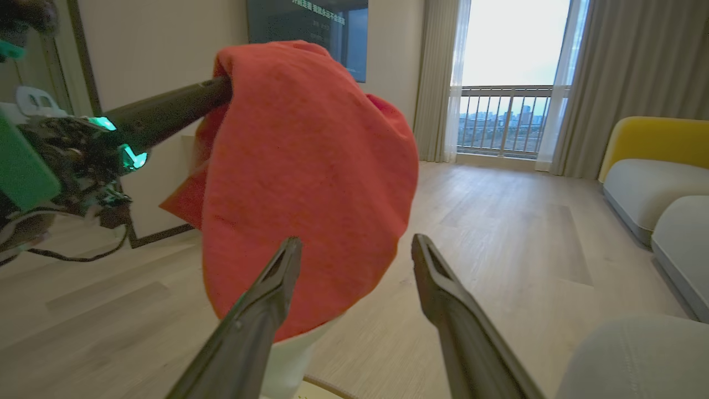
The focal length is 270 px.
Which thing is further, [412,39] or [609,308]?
[412,39]

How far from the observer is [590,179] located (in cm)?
285.8

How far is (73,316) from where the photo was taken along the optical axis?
2.829ft

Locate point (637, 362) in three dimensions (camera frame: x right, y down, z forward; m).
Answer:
(0.354, 0.203, 0.324)

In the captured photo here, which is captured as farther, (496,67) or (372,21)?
(496,67)

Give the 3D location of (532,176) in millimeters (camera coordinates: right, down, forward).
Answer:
(1937, -245, 2961)

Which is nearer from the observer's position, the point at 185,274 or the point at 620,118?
the point at 185,274

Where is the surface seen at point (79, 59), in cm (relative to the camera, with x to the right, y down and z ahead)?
(-104.5, -53.6, 100.1)

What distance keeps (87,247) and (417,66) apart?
3599 millimetres

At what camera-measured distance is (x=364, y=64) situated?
93.46 inches

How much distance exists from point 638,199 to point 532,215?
539 millimetres

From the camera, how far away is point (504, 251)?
1.341 metres

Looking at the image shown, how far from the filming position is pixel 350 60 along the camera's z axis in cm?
219.9

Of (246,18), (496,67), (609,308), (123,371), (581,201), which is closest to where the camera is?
(123,371)

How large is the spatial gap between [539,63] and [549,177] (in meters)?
1.302

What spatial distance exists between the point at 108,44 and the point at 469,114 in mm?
3562

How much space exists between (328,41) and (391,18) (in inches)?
47.47

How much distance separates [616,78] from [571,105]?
43.0 centimetres

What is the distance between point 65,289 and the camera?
99.2 centimetres

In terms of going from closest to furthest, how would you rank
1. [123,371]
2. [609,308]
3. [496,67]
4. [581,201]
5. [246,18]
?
[123,371] < [609,308] < [246,18] < [581,201] < [496,67]

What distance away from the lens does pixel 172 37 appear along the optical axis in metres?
1.228

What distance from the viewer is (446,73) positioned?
11.123 feet

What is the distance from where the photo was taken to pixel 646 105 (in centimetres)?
257.2
